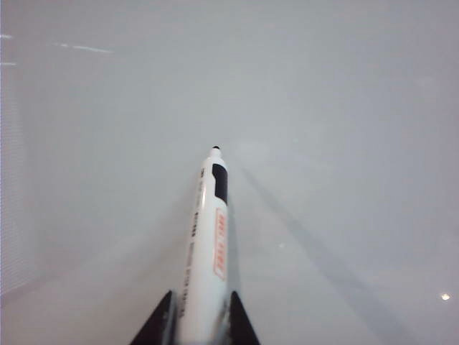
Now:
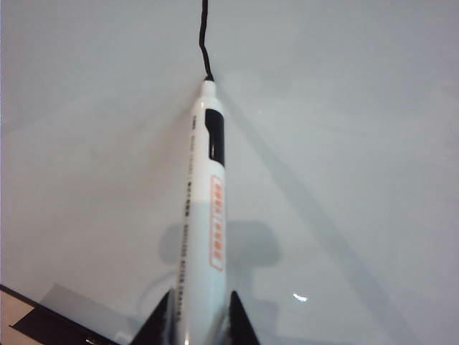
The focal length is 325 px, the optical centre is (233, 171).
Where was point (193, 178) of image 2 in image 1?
moved
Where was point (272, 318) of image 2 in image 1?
out of view
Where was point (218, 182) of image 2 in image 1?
moved
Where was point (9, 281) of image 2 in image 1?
out of view
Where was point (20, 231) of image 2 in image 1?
out of view
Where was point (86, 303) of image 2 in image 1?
out of view
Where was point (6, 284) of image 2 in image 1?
out of view
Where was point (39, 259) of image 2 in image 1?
out of view
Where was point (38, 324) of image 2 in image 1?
out of view
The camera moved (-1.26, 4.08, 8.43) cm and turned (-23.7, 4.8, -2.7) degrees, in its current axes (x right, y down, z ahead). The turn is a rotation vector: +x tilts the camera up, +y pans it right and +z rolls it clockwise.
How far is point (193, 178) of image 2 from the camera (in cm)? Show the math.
In image 1: it moved, so can't triangulate
Depth ≈ 12.6 cm
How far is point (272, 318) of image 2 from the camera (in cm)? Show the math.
In image 1: out of view, so can't triangulate
Depth ≈ 24.9 cm
